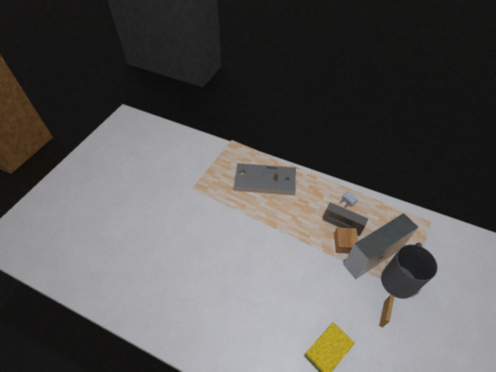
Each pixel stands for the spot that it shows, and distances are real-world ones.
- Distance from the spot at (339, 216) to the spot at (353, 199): 9.3 centimetres
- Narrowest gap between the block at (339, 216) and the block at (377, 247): 3.9 centimetres
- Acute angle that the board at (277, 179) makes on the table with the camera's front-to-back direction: 85 deg
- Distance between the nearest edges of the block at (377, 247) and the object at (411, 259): 1.6 centimetres
